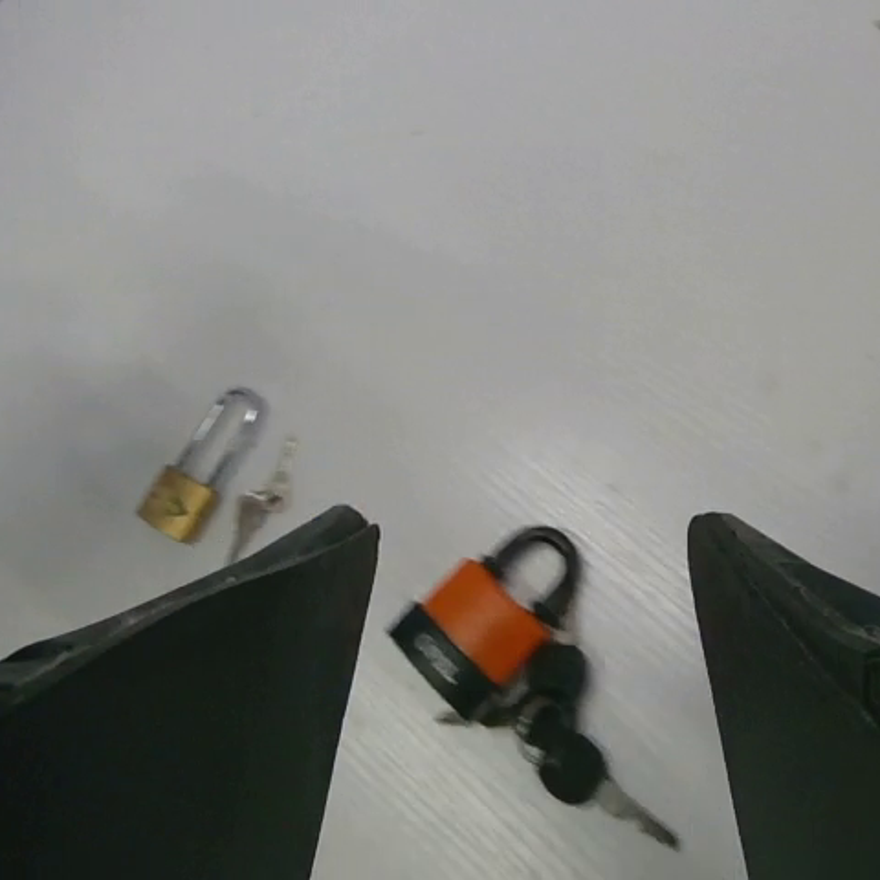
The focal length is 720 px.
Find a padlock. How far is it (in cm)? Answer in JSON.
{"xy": [176, 505], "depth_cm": 31.4}
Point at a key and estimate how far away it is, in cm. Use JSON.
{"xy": [572, 770], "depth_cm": 24.6}
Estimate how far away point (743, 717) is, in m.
0.11
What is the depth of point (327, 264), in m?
0.35
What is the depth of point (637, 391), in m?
0.29
